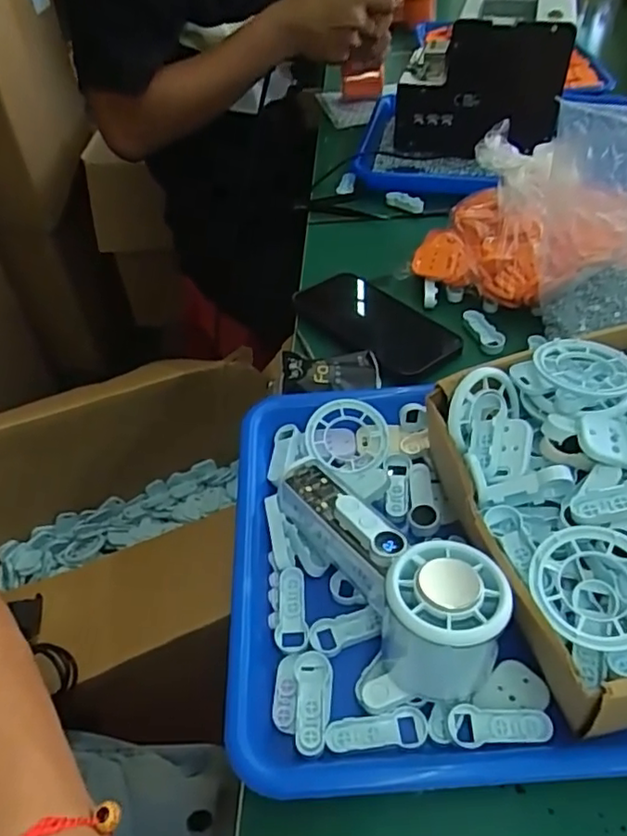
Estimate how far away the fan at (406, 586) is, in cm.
33.0
